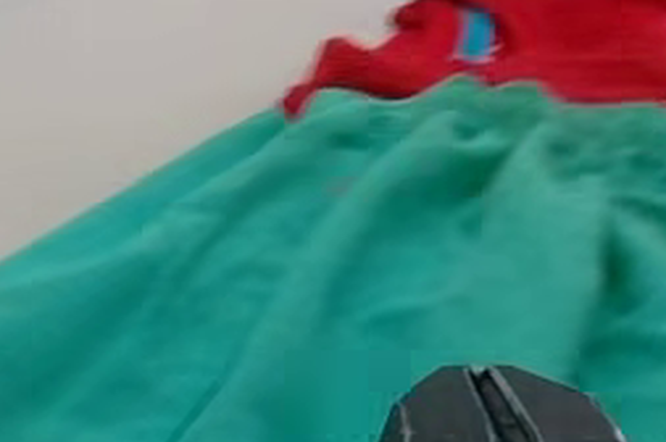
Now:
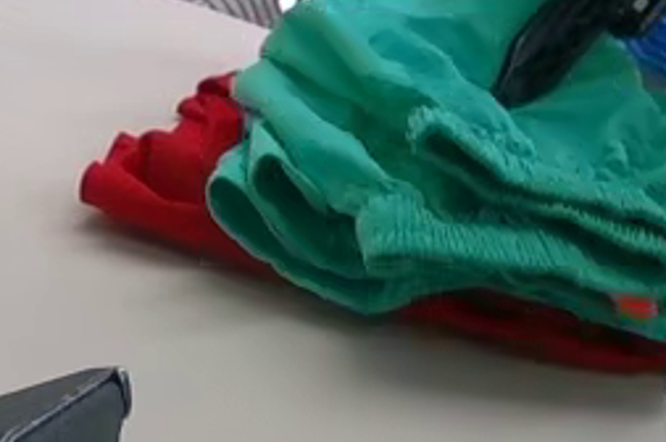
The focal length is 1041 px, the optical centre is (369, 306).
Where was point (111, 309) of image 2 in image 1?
hidden
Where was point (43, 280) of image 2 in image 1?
hidden
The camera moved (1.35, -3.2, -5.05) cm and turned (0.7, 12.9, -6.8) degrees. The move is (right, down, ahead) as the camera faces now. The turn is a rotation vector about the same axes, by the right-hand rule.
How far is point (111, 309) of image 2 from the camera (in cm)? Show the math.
In image 1: hidden, so can't triangulate
Depth ≈ 33.5 cm
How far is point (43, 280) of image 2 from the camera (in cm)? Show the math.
In image 1: hidden, so can't triangulate
Depth ≈ 33.8 cm
